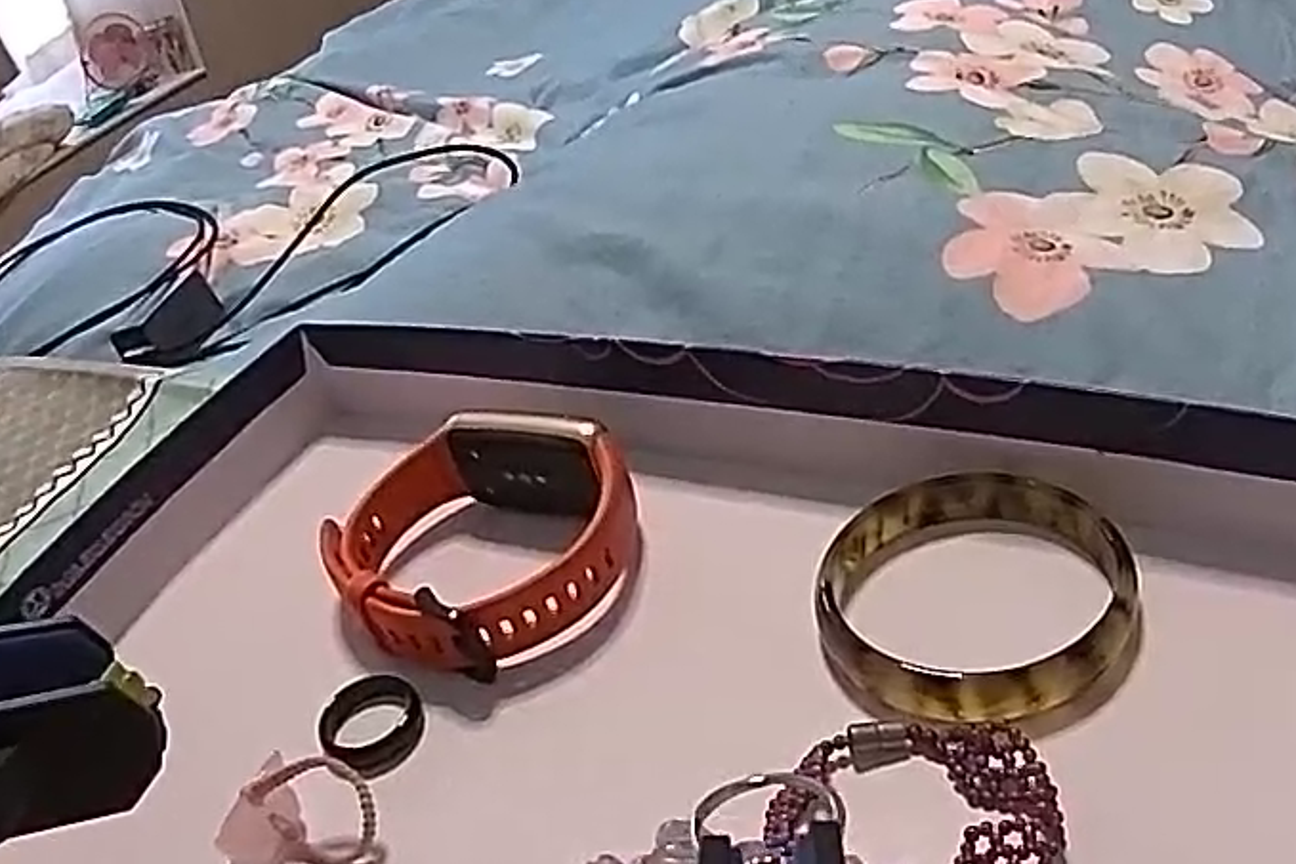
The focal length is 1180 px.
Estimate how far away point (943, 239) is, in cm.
45.7
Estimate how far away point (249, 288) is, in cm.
69.1
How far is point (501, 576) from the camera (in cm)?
26.0
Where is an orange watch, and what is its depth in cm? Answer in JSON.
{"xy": [512, 462], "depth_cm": 26.4}
